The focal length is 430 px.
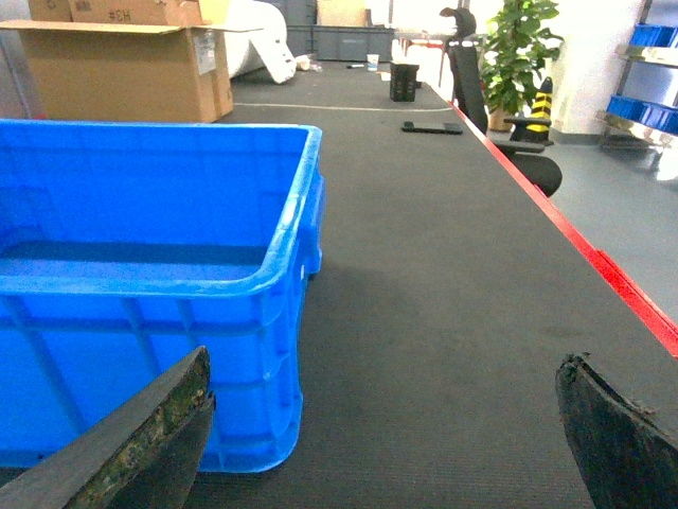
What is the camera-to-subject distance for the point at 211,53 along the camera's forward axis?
1182 mm

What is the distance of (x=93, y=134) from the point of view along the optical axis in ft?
1.601

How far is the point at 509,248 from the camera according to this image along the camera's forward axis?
2.035 ft

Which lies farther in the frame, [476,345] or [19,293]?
[476,345]

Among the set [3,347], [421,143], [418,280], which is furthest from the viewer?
[421,143]

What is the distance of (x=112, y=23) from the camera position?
1079 mm

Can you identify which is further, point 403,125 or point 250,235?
point 403,125

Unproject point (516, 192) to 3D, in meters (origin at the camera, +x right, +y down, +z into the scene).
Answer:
(0.329, -0.136, 0.818)

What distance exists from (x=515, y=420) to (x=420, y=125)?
1032mm

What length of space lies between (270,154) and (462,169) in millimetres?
563

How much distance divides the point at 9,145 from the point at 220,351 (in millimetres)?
455

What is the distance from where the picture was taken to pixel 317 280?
531 millimetres

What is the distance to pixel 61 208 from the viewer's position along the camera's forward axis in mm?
540

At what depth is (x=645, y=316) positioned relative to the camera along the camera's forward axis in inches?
18.85

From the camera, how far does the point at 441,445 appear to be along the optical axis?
0.332 metres

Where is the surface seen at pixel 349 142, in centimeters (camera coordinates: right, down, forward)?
(0.7, -31.0, 109.7)

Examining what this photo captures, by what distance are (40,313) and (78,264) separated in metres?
0.343
